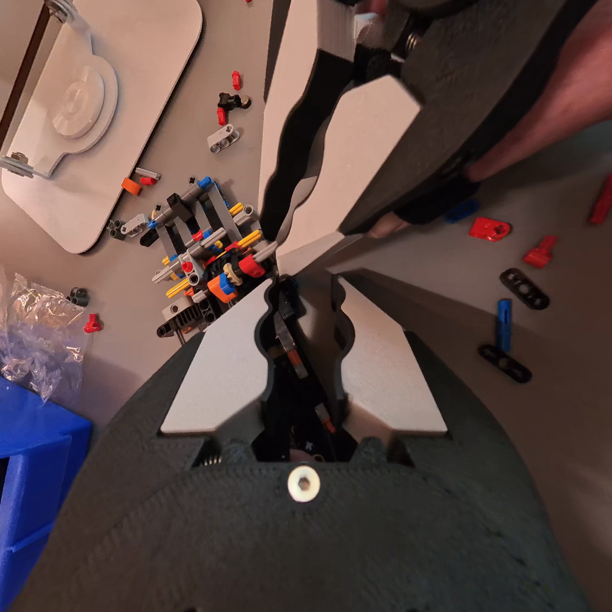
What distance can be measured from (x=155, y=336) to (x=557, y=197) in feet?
0.841

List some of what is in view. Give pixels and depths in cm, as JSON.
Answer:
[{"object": "blue pin", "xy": [504, 324], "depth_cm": 12.2}]

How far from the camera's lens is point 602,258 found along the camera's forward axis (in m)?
0.116

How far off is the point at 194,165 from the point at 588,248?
239 mm

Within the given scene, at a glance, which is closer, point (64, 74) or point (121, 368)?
point (121, 368)

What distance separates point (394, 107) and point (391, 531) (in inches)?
3.56

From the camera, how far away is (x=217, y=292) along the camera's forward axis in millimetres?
143

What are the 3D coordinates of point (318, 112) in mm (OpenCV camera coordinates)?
(5, -74, 99)

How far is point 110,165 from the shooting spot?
214mm

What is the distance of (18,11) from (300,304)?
45.3 cm

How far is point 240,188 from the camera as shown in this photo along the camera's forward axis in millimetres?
178

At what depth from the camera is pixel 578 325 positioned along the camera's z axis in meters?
0.117

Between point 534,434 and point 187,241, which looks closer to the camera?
point 534,434

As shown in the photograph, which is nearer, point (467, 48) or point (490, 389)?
point (467, 48)

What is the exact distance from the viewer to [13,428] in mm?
173

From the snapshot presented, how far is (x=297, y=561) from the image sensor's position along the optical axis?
0.132ft

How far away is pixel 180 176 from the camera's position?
0.640ft

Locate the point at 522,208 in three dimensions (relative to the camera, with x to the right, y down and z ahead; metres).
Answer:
(0.107, -0.048, 0.127)
